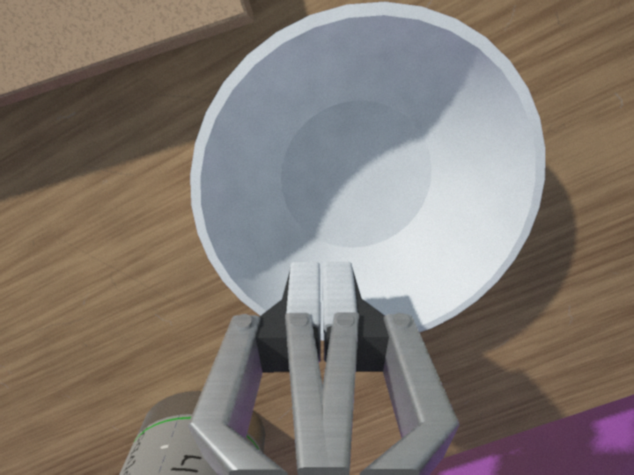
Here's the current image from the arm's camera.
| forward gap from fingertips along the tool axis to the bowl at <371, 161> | 4.4 cm. |
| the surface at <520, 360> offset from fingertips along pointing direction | 2.5 cm. |
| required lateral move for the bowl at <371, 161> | Right. |
